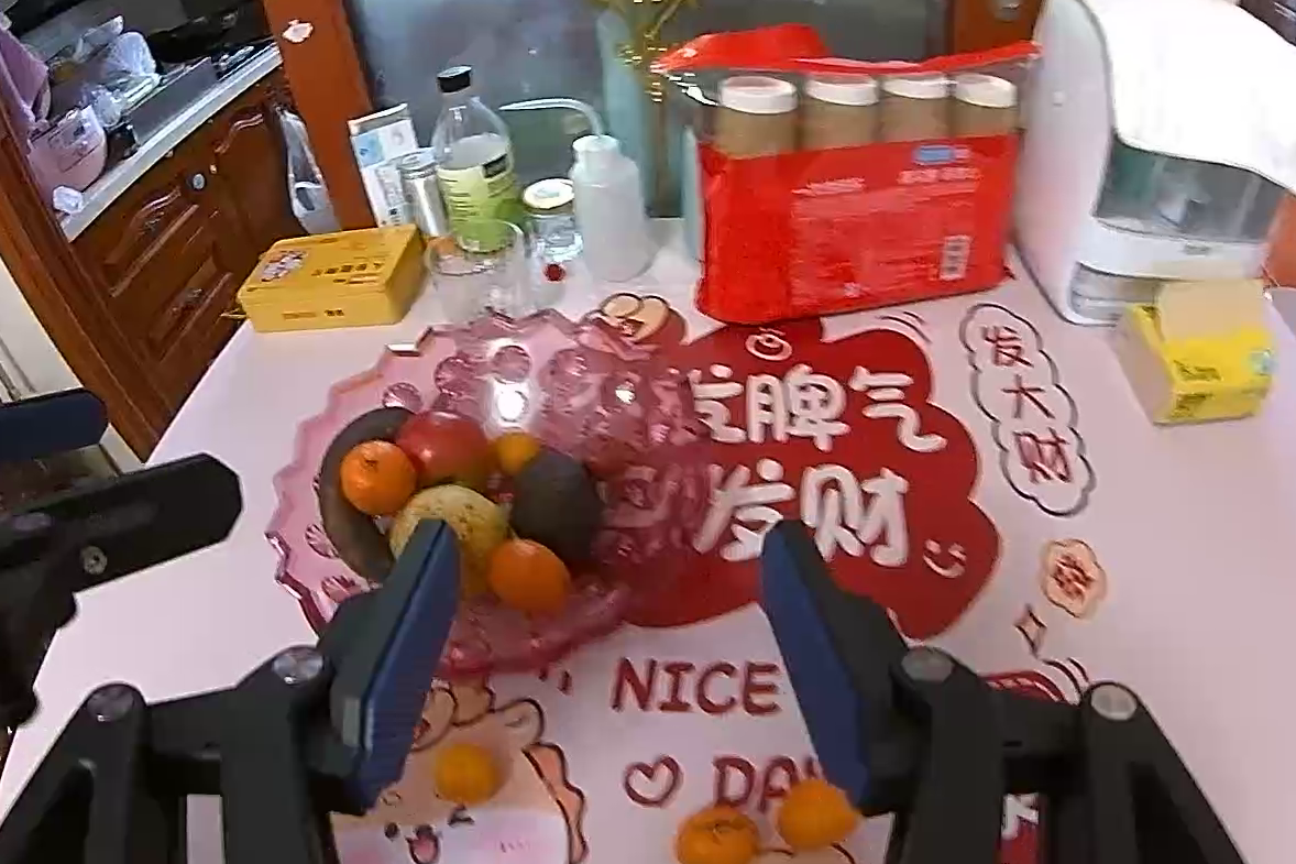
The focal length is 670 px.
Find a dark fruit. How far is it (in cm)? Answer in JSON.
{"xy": [555, 505], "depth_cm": 37.8}
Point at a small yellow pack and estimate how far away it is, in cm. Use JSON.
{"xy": [347, 277], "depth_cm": 59.6}
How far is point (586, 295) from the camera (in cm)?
60.5
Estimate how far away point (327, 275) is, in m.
0.604
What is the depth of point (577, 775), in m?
0.306
